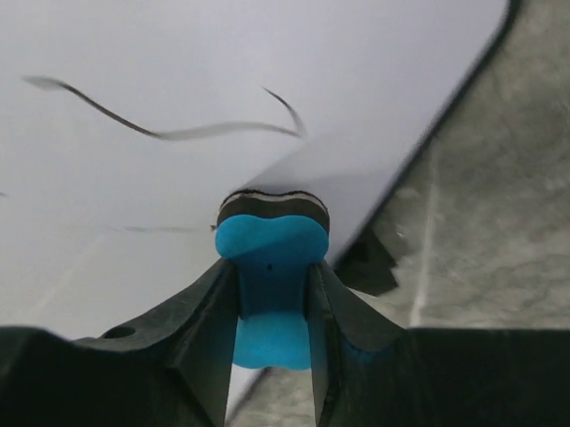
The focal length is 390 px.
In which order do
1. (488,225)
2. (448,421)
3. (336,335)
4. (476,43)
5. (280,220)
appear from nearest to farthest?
(448,421) < (336,335) < (280,220) < (476,43) < (488,225)

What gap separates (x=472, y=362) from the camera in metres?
0.032

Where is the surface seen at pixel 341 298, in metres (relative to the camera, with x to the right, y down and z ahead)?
(0.014, 0.021, 0.097)

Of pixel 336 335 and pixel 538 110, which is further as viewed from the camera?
pixel 538 110

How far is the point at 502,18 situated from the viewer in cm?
14.5

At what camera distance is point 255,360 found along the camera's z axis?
14.9 cm

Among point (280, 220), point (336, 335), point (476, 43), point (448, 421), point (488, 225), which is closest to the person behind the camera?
point (448, 421)

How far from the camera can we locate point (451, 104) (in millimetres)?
159

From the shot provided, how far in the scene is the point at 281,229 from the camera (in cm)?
12.5

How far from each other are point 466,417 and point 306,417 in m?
0.247

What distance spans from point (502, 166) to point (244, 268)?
0.377ft

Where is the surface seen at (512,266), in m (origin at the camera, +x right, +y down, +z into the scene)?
(0.102, 0.024, 0.173)

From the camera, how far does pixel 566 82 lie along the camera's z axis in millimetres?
144

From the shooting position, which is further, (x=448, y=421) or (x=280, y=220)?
(x=280, y=220)

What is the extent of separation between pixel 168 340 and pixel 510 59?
0.514ft

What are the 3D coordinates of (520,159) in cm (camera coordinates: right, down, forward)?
(9.7, -2.2, 15.8)

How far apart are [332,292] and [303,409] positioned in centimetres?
17.8

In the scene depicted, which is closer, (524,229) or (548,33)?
(548,33)

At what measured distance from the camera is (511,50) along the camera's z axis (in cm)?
14.7

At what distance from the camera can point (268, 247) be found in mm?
129

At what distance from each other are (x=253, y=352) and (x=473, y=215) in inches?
4.37

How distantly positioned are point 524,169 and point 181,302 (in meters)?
0.145

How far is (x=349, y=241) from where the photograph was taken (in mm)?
187
